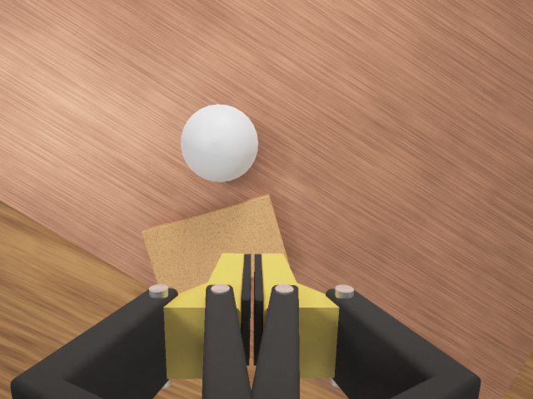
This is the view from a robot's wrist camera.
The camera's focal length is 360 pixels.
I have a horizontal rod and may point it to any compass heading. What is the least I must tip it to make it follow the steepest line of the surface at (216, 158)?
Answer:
approx. 25 deg
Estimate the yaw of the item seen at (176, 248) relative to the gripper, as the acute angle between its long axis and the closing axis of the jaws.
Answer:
approx. 17 deg
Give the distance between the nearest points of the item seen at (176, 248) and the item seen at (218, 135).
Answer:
approx. 1.9 cm
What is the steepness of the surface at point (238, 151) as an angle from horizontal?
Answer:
approx. 37 deg
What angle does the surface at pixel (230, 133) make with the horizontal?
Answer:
approx. 23 deg
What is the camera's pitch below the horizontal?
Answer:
approx. 86 deg
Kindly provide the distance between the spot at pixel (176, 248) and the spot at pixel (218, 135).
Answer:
approx. 9.8 cm
